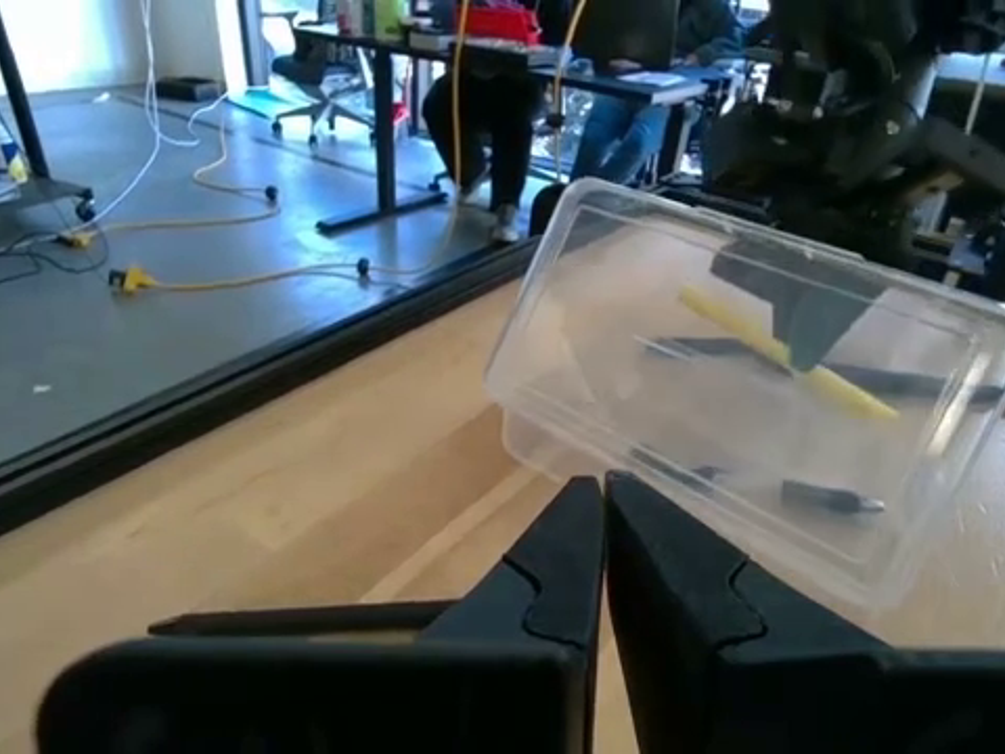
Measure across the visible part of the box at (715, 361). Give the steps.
Physical size ≈ 18.9 cm
Edges: (528, 276), (964, 475)
Apparent size = √((964 - 528)² + (475 - 276)²) = 479 px
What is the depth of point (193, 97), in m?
4.18
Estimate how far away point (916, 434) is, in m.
0.25
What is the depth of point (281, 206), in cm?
294.4
